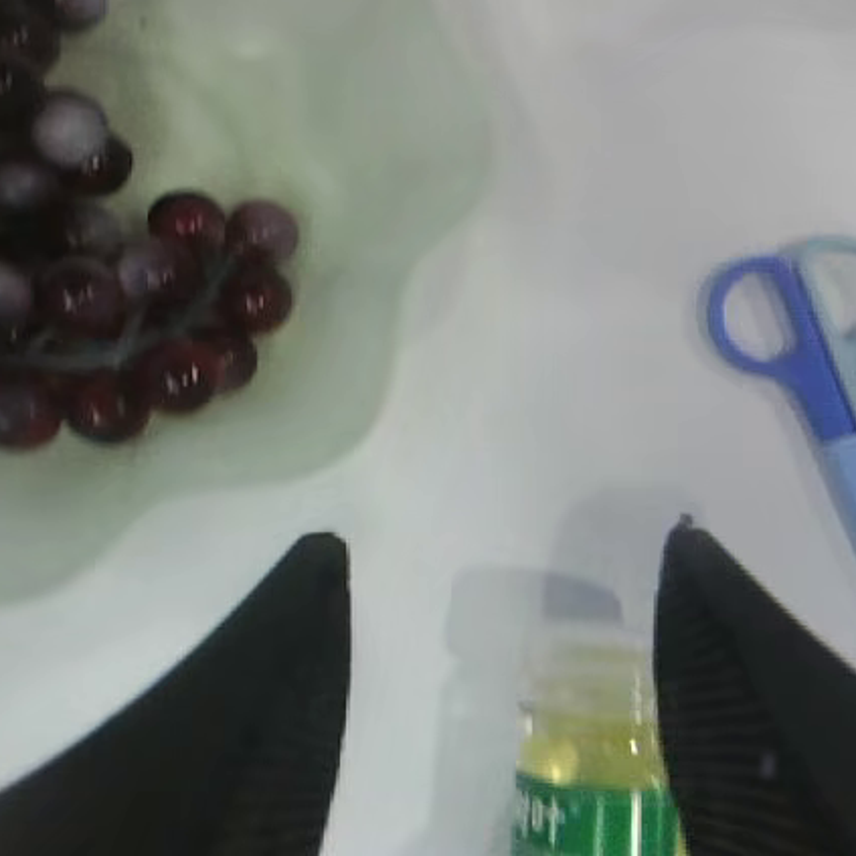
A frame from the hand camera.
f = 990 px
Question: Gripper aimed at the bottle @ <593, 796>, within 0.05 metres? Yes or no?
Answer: no

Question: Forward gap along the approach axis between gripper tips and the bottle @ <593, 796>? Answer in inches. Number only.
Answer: 2.1

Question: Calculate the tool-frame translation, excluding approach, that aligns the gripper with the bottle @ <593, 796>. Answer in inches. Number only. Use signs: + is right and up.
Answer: (0.8, -3.3)

